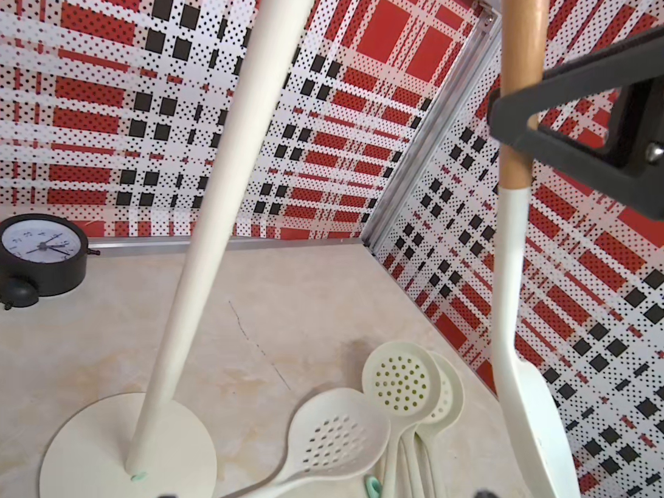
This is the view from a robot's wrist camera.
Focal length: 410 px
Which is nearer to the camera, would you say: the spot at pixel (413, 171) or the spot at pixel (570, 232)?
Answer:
spot at pixel (570, 232)
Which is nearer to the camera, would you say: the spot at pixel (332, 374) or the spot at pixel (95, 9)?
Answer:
spot at pixel (95, 9)
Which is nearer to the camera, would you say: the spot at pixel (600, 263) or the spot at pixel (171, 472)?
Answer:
spot at pixel (171, 472)
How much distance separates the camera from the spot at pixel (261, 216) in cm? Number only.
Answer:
72.7
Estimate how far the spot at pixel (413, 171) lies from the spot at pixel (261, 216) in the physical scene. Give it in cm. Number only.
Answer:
31.7
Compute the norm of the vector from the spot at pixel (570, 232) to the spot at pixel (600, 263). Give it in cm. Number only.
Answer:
6.0
